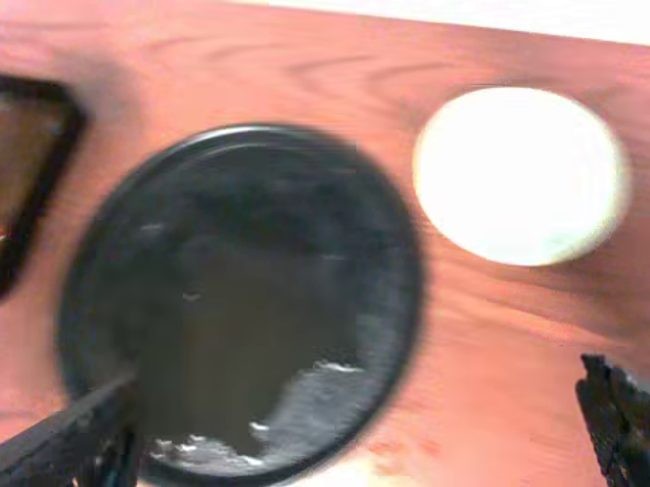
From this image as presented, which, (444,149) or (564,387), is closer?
(564,387)

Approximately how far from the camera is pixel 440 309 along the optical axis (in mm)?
408

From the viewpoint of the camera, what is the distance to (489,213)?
0.420m

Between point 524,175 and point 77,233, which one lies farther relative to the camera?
point 77,233

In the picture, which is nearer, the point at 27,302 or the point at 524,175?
the point at 524,175

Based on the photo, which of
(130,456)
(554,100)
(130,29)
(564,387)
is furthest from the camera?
(130,29)

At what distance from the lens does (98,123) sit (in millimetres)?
548

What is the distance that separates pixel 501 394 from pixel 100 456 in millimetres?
361

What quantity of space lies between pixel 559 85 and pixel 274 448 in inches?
18.52

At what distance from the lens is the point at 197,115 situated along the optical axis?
0.529 m

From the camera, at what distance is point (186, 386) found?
1.382 ft

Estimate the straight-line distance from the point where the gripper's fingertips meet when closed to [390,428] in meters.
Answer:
0.318

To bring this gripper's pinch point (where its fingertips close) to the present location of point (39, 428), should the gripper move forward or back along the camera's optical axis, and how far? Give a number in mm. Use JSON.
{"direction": "back", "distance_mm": 19}

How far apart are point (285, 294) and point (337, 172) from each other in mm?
139

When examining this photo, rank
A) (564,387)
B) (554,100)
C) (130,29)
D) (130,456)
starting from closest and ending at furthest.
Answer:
(130,456), (564,387), (554,100), (130,29)

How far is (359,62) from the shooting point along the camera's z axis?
0.516m

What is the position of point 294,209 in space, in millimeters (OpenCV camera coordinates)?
(-31, -36, 463)

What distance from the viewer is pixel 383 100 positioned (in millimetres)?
493

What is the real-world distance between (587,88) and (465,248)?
23.0cm

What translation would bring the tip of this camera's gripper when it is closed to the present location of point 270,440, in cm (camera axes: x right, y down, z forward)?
(-5.4, 14.0, 29.7)

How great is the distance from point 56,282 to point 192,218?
161 mm

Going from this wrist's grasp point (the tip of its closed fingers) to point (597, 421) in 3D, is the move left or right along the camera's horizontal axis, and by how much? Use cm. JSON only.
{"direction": "right", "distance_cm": 4.7}

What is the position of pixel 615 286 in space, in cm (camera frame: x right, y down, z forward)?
(26.8, 3.9, 38.7)

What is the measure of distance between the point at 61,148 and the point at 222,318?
0.924 feet

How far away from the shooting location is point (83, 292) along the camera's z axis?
0.469 meters

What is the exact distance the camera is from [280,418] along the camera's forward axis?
39.7cm

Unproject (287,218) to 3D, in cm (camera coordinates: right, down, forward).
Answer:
(-3.8, -2.6, 46.1)
